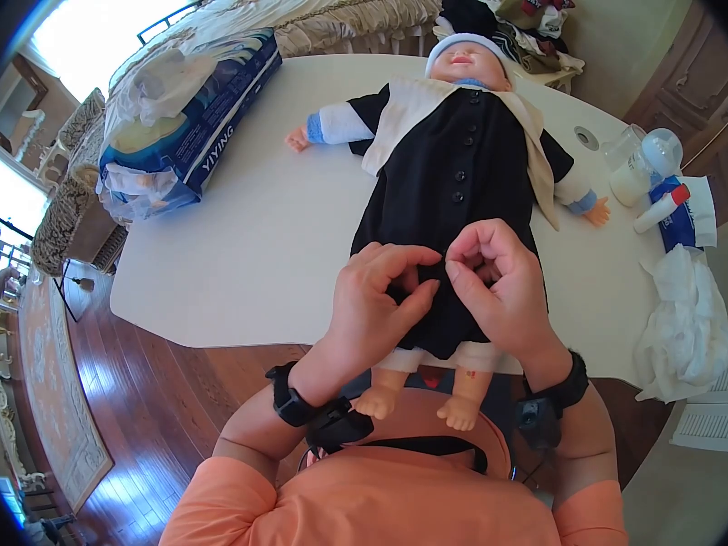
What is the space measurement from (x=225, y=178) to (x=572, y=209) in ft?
1.61

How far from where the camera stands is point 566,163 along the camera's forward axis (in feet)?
0.89

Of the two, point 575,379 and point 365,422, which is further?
point 365,422

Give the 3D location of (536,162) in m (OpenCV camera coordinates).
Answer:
(0.204, -0.134, 0.268)

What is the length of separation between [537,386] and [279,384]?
0.739 feet

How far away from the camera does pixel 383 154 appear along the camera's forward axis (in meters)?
0.32

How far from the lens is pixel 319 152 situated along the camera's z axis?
1.205ft

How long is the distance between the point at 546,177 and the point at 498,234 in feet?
0.62

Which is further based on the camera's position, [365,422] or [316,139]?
[316,139]

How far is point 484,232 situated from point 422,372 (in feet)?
1.22

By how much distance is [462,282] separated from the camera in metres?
0.19

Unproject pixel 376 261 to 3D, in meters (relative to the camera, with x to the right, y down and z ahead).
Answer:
(0.009, -0.008, 0.196)

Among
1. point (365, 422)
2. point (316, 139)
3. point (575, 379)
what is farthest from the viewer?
point (316, 139)

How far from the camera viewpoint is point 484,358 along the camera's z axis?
0.23m

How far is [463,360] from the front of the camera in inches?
9.55

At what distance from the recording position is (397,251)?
20.0 centimetres

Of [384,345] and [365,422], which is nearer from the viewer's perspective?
[384,345]

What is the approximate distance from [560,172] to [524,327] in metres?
0.24

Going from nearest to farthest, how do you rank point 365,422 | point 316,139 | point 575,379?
1. point 575,379
2. point 365,422
3. point 316,139

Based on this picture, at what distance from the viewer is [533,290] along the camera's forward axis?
167 millimetres

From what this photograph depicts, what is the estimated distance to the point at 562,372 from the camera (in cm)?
17.2

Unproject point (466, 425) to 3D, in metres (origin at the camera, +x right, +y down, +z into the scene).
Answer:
(0.092, 0.139, 0.215)

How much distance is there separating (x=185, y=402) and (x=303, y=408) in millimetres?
1180
